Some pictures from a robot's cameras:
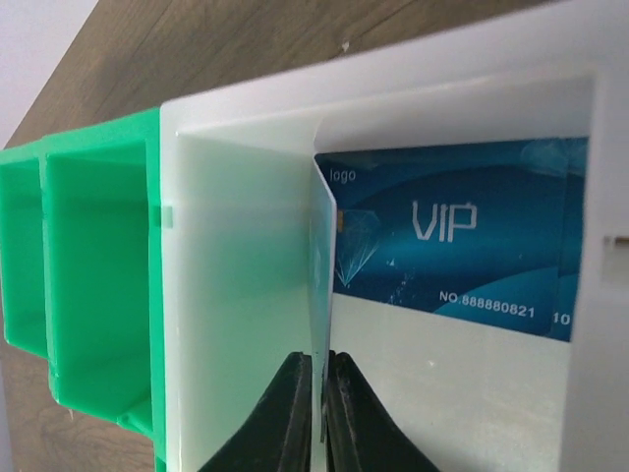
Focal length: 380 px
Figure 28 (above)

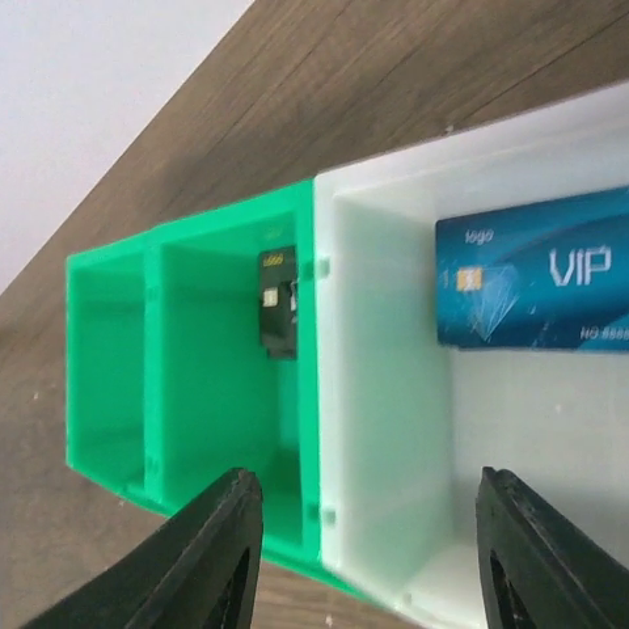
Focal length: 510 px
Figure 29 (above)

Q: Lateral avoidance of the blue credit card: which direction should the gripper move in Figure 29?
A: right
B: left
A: B: left
